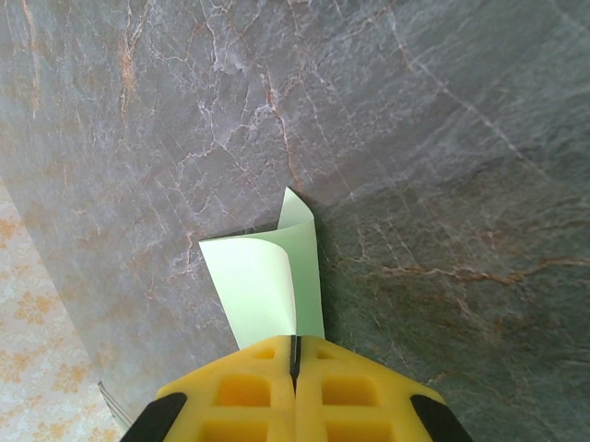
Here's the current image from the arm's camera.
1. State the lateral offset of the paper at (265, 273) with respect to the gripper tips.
1.2 centimetres to the left
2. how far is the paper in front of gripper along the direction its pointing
3.7 centimetres
